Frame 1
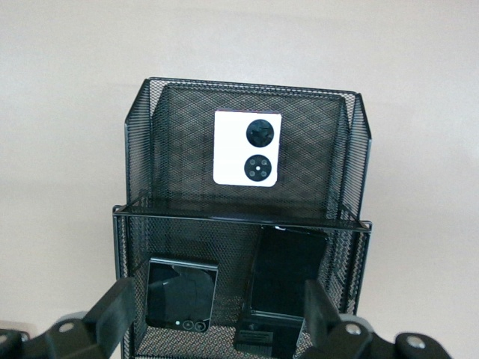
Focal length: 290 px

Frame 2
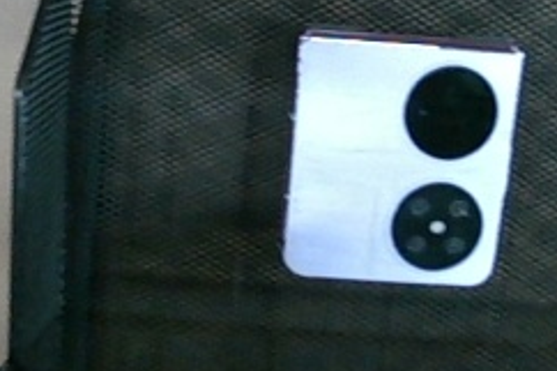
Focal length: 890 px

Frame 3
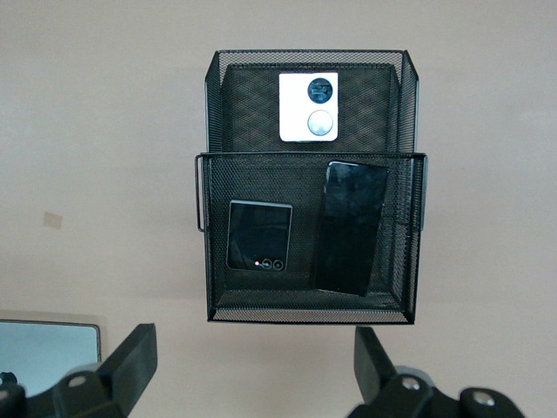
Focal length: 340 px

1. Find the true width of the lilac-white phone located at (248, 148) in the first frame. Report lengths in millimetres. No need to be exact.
about 74 mm
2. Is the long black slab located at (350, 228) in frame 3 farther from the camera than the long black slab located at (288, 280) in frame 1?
yes
